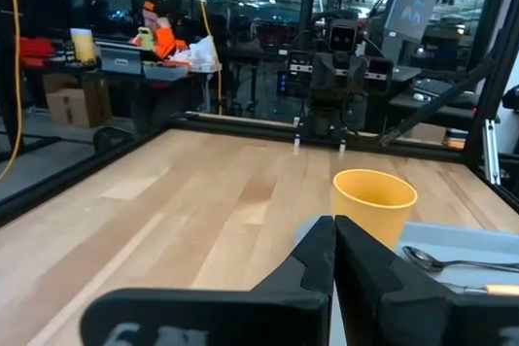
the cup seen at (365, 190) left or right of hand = right
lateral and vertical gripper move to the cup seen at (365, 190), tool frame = 5.7 centimetres right, 7.7 centimetres down
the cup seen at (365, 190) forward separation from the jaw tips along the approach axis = 21.9 centimetres
